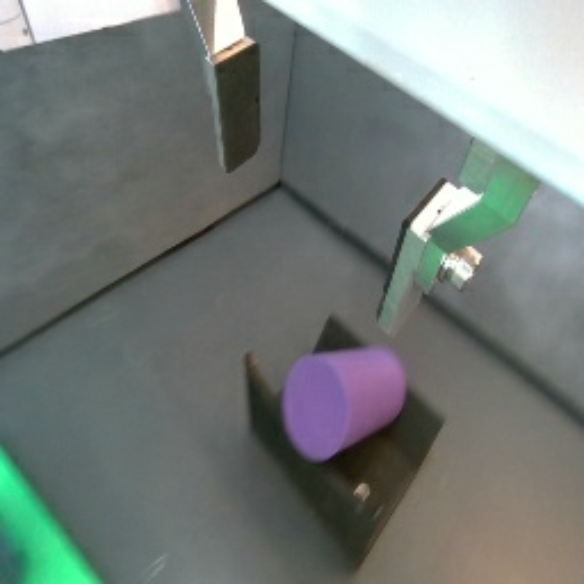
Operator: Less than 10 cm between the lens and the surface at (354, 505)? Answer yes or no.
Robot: No
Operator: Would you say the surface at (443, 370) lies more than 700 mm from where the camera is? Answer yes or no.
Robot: No
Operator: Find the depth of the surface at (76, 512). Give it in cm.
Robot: Estimated at 27.1 cm.
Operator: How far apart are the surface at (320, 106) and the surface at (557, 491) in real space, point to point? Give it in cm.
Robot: ~42.5 cm
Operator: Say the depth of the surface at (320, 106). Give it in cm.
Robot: Close to 50.7 cm.
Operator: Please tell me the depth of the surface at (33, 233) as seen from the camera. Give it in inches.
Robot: Estimated at 14.4 in.
